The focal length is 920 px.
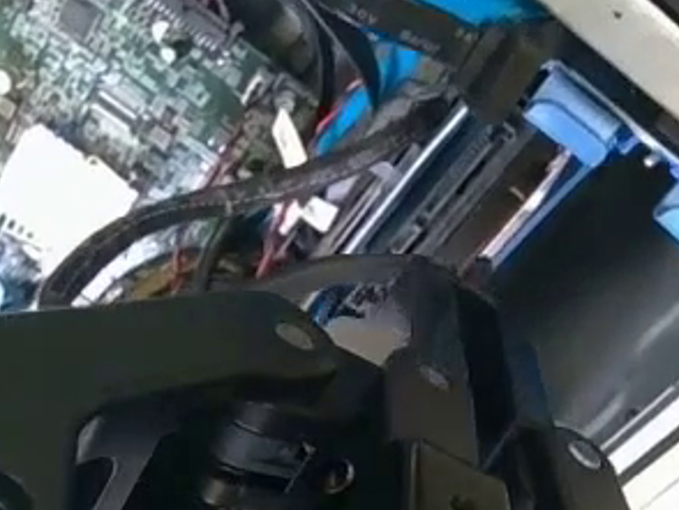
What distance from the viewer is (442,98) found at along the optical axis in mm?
199

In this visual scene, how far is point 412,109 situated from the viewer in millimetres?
205

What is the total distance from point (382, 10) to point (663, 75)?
46 millimetres

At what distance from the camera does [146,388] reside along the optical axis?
0.091m

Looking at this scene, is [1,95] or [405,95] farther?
[1,95]

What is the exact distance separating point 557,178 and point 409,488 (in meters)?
0.110

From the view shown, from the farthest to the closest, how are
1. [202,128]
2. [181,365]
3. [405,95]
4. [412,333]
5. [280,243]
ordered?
[202,128] > [280,243] > [405,95] > [412,333] > [181,365]

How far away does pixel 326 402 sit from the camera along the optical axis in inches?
4.33

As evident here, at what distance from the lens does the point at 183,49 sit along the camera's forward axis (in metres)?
0.324

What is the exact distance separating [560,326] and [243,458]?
14.1 cm

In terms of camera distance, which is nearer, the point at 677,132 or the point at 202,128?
the point at 677,132

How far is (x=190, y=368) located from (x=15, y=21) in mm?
271

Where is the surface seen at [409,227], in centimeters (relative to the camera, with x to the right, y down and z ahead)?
(1.5, -0.6, 19.4)

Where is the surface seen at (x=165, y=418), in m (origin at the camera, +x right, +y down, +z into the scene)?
(-0.018, 0.017, 0.096)

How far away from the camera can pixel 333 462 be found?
0.365ft

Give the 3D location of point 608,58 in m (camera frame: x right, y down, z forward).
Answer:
(0.043, -0.031, 0.148)

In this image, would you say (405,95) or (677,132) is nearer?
(677,132)

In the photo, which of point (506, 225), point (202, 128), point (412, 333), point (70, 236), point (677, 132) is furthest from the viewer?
point (70, 236)

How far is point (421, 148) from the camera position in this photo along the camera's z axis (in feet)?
0.628

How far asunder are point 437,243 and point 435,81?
3.9 cm

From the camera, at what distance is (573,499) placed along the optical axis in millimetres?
110

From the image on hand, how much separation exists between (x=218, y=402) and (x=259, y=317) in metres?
0.014

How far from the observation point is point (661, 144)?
0.165 metres
